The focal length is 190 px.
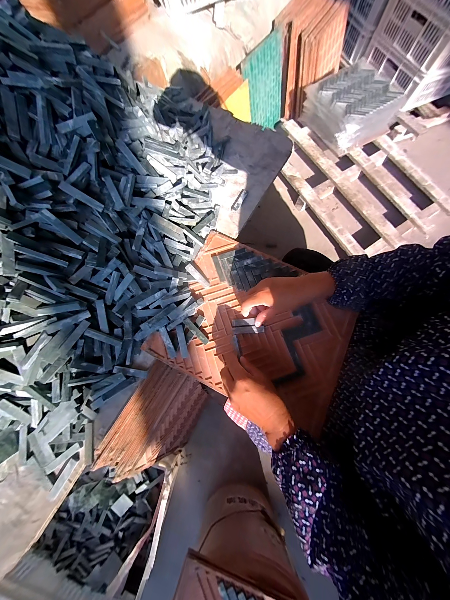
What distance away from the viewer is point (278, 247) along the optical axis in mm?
918

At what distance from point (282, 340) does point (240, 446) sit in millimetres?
610

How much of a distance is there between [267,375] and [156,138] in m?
0.499

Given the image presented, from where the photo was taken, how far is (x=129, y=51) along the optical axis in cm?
67.2

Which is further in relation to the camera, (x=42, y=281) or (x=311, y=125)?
(x=311, y=125)

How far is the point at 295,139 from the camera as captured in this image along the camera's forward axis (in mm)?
974

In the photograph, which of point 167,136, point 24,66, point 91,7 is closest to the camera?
point 24,66

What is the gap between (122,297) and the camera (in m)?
0.378

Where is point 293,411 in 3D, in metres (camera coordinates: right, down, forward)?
(0.121, 0.197, 0.345)

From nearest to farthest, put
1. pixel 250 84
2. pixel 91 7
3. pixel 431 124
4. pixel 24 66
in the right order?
pixel 24 66, pixel 91 7, pixel 250 84, pixel 431 124

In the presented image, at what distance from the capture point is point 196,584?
1.148 ft

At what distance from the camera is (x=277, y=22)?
852mm

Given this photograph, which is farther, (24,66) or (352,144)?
(352,144)

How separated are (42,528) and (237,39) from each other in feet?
4.939

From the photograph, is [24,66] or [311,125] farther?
[311,125]

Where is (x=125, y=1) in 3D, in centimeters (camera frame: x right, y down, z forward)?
(-31.5, -94.3, 61.4)

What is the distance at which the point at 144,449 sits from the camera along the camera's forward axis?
1.561 feet

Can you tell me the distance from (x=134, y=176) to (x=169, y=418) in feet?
1.886

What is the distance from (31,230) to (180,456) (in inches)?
30.37

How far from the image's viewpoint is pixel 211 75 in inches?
29.18

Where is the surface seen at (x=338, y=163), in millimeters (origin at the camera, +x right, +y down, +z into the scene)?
(563, -680, 968)

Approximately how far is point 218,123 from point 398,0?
123.4 centimetres

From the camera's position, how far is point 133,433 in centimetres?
48.3
